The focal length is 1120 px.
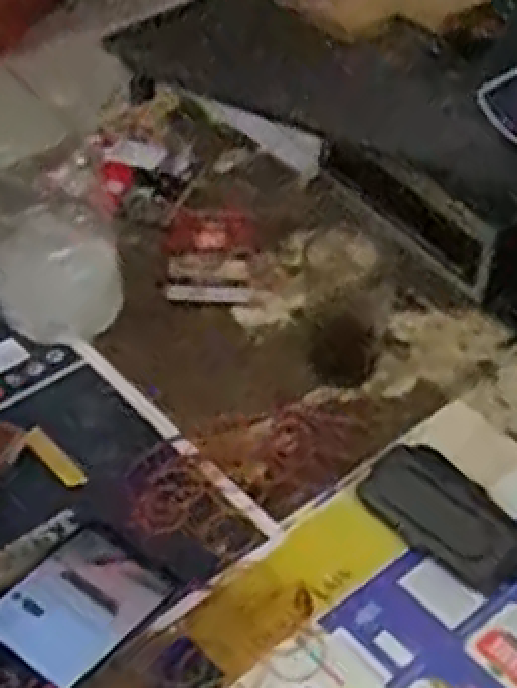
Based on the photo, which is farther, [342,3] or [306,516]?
[342,3]

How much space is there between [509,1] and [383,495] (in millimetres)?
669

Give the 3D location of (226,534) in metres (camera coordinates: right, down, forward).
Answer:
(-0.021, 0.120, 0.704)

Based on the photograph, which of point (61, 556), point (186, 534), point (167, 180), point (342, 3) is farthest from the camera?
point (342, 3)

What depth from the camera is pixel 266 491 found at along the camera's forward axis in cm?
72.9

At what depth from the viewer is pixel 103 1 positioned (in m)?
2.614

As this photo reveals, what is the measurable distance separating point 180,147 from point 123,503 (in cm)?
37.6

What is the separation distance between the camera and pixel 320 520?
0.711m

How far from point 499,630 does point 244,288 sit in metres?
0.329

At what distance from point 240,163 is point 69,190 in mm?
149

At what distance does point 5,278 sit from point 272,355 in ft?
0.632

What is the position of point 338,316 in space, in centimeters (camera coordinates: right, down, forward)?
(5.9, -1.9, 83.3)

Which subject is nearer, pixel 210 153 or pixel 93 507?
pixel 93 507

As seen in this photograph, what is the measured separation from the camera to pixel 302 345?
32.28 inches

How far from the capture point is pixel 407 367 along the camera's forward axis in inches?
31.84

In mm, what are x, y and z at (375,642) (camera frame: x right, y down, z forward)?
(69, 177, 650)

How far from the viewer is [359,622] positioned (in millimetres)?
658

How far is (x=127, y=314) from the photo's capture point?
82.8 centimetres

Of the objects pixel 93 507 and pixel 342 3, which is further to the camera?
pixel 342 3

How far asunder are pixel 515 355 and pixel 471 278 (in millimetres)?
984

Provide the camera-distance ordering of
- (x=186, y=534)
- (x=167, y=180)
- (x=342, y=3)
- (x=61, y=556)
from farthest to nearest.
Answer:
(x=342, y=3)
(x=167, y=180)
(x=186, y=534)
(x=61, y=556)

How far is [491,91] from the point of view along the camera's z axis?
1.124 meters

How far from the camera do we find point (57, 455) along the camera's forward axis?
72.7 cm
